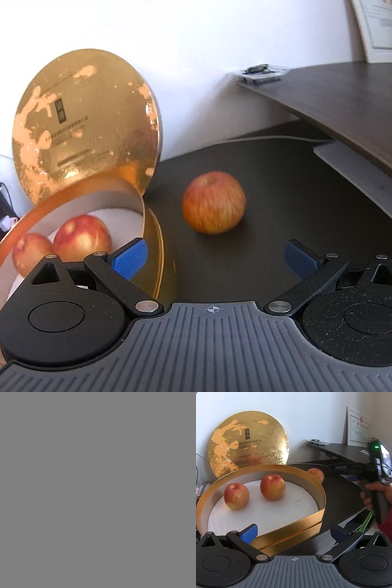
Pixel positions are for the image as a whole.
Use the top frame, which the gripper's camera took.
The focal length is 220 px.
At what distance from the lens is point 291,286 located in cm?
20.4

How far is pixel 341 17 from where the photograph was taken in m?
0.34

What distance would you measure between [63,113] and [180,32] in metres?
0.28

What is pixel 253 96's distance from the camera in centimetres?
46.4

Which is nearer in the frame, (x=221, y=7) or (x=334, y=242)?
(x=334, y=242)

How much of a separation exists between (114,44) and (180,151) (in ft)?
0.97

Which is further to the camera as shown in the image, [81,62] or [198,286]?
[81,62]

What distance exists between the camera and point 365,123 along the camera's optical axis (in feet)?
0.50

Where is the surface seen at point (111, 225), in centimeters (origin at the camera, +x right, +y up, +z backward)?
(-14.0, -4.9, -35.3)

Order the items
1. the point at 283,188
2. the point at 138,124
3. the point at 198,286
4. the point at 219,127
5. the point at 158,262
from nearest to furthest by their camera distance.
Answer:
1. the point at 158,262
2. the point at 198,286
3. the point at 283,188
4. the point at 138,124
5. the point at 219,127

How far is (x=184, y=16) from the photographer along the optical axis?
0.35 m

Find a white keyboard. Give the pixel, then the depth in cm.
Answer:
(386, 193), 23.5 cm

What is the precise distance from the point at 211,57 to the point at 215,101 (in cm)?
10.1

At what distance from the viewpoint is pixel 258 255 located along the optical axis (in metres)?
0.25

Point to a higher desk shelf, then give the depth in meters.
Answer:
(377, 100), 0.185 meters

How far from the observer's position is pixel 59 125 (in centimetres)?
37.1

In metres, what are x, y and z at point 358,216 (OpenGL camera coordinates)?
(0.207, -0.028, -0.234)

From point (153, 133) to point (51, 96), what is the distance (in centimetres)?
24.0

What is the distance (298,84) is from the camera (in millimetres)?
299
